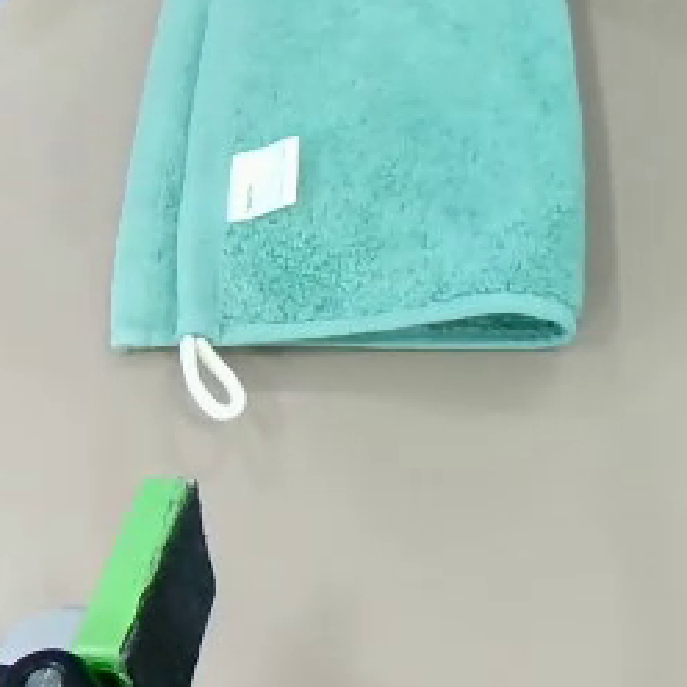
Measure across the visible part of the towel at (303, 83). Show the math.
True size ≈ 18.6 cm
Edge pixels: (141, 104), (572, 50)
Apparent size = √((572 - 141)² + (104 - 50)²) = 434 px
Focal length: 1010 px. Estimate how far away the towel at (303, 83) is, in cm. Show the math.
Depth = focal length · true size / apparent size = 1010 · 18.6 / 434 = 43.3 cm
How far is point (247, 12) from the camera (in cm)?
43.9
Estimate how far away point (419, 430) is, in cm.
34.7
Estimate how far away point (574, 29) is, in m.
0.437
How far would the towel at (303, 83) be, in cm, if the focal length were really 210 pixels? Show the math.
Depth = focal length · true size / apparent size = 210 · 18.6 / 434 = 9.0 cm
